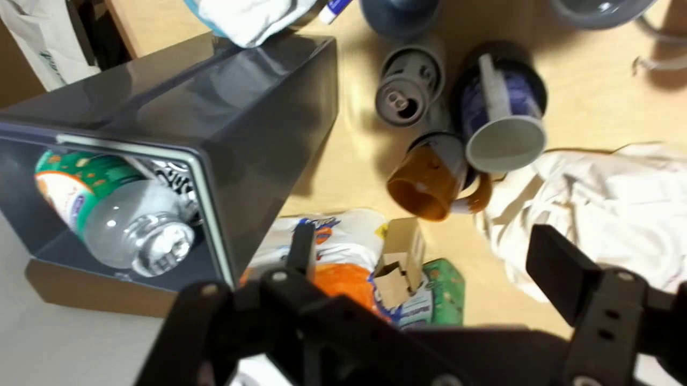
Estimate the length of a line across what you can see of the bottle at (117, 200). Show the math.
True size ≈ 7.3 cm
Opposite edges: (87, 247), (137, 170)
Size in the image = √((137 − 87)² + (247 − 170)²) = 92 px
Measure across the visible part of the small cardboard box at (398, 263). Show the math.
True size ≈ 15.0 cm
Opposite edges: (394, 306), (403, 218)
Size in the image = √((403 − 394)² + (306 − 218)²) = 88 px
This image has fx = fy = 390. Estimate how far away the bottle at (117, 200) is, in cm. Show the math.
Distance = focal length × true size / size in the image = 390 × 7.3 / 92 = 30.9 cm
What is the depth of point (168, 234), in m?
0.330
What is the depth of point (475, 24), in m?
0.475
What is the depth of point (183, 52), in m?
0.469
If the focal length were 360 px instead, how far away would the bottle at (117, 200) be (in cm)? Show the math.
Distance = focal length × true size / size in the image = 360 × 7.3 / 92 = 28.6 cm
